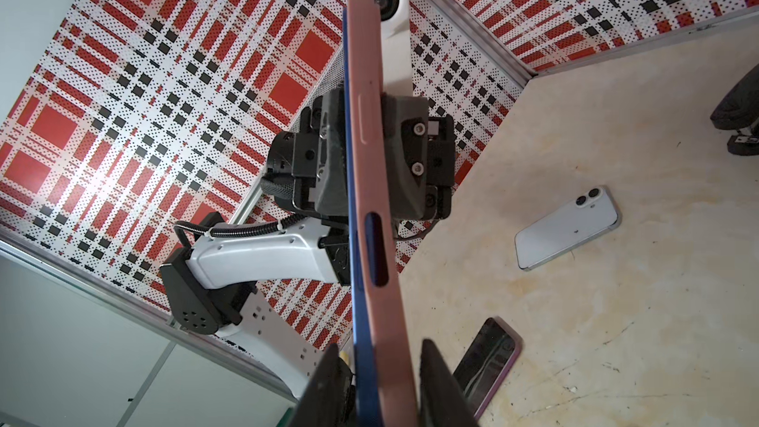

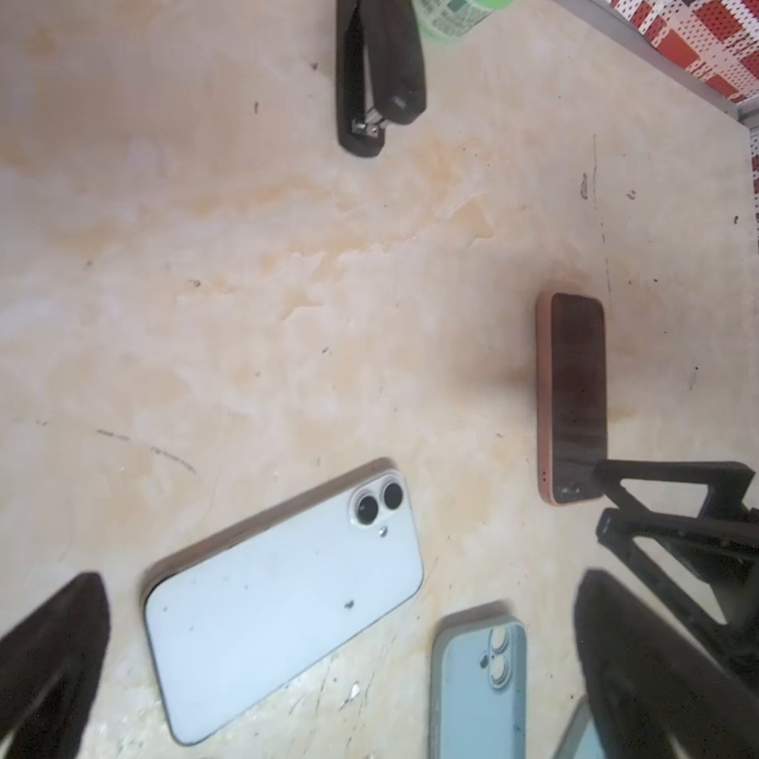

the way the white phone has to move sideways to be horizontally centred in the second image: right.
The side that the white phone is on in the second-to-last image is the right.
